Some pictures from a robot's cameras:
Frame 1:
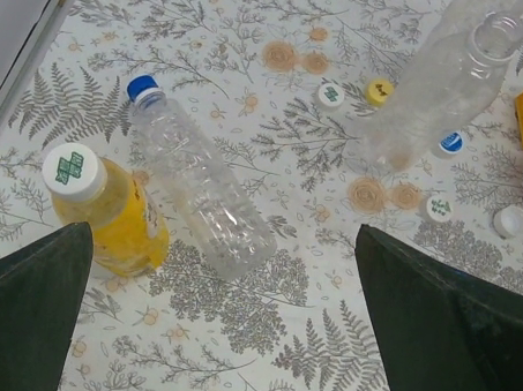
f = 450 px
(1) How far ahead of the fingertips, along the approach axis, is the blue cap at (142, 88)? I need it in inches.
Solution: 10.6 inches forward.
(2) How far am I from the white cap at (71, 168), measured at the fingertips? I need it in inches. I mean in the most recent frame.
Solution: It's 4.6 inches.
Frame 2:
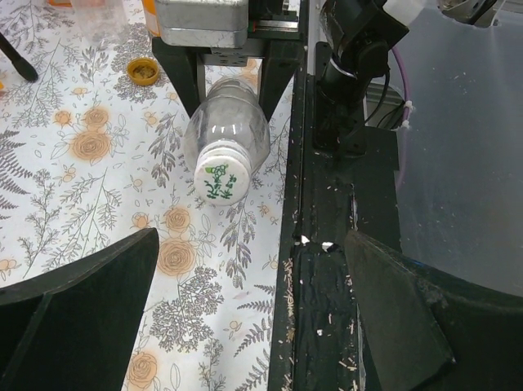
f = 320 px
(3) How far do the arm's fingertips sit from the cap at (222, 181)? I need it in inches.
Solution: My estimate: 1.4 inches.
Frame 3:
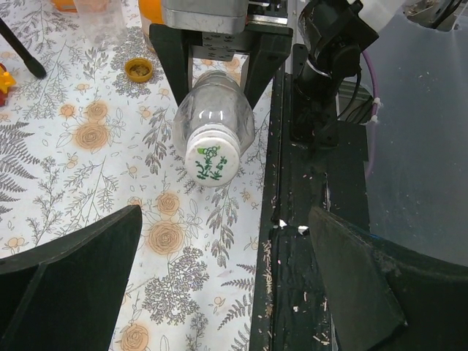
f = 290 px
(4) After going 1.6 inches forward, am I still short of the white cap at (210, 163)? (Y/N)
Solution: N
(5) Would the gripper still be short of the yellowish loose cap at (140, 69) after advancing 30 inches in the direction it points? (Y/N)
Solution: N
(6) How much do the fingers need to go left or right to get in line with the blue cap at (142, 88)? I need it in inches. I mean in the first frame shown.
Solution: Best guess: 3.3 inches to the left.
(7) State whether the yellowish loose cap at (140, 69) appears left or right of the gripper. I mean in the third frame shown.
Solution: Left, as far as I can tell.
